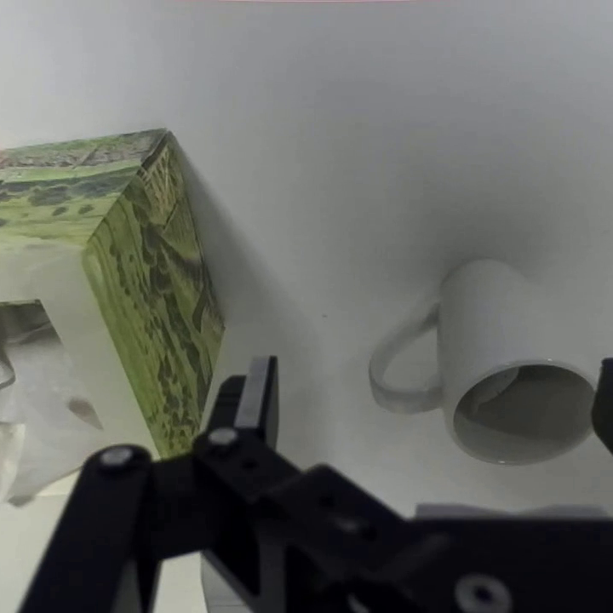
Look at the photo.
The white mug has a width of 7.1 cm.
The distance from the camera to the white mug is 31.7 cm.
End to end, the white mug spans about 10.5 cm.
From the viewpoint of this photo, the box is 22.7 cm away.
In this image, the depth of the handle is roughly 29.0 cm.
